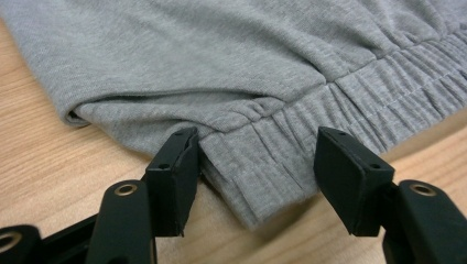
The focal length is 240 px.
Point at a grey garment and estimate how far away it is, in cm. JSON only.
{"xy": [257, 70], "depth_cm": 12.3}
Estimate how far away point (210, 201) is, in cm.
8.9
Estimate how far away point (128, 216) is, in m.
0.057
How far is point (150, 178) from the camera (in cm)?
6.8
